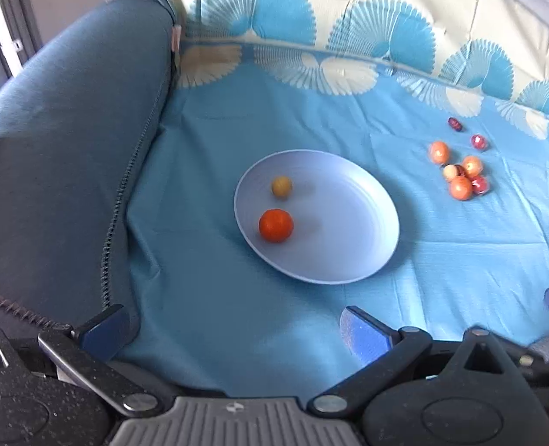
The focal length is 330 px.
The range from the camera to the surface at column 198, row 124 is 47.2 cm.
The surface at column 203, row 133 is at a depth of 46.0 cm.
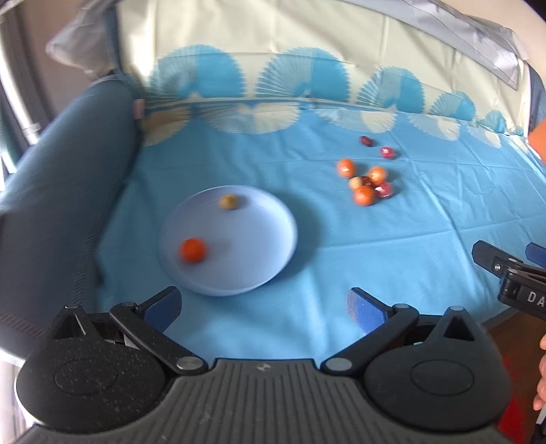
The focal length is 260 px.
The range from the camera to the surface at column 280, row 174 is 49.1 cm.
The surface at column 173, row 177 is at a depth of 47.7 cm.
